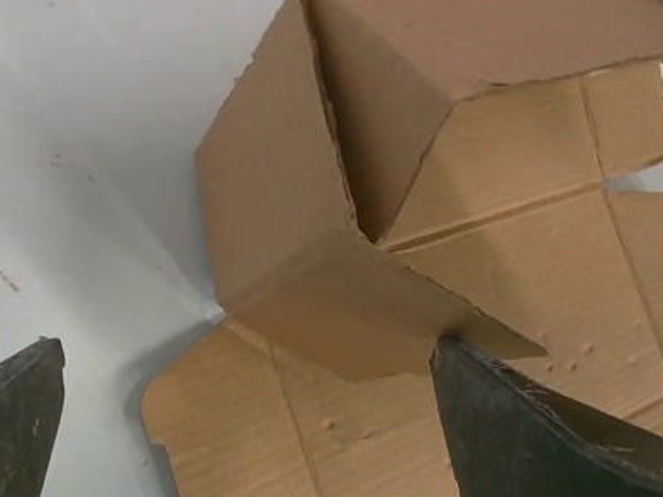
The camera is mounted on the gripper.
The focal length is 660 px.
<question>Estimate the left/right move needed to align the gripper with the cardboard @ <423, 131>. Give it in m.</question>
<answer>Right by 0.03 m.</answer>
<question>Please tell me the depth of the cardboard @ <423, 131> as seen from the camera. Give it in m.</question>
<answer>Around 0.11 m.</answer>
